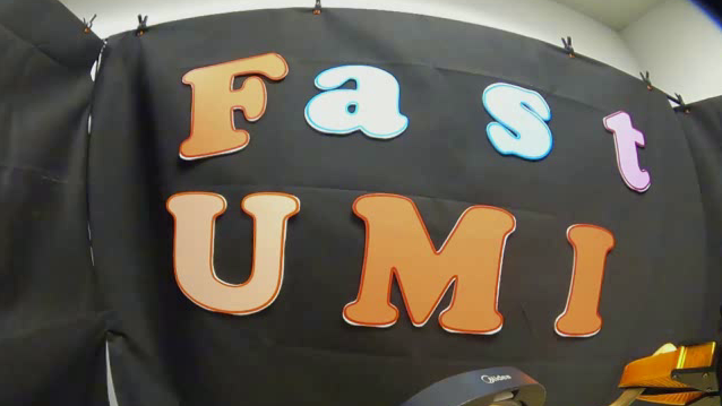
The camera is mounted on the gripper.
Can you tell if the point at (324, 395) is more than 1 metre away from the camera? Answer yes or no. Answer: No.
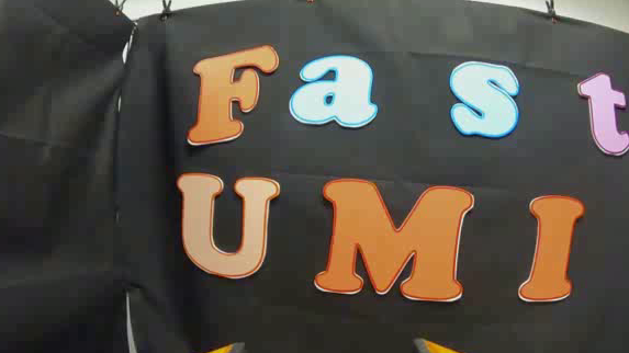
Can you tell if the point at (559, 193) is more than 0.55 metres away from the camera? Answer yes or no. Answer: Yes.
